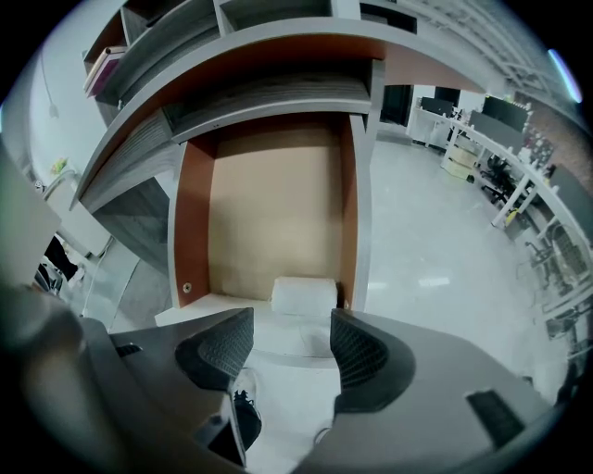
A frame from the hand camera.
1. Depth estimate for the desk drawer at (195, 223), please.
0.140 m
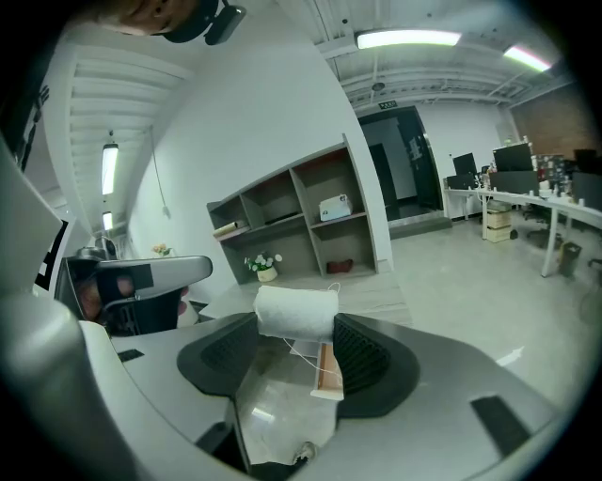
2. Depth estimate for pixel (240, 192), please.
0.659 m
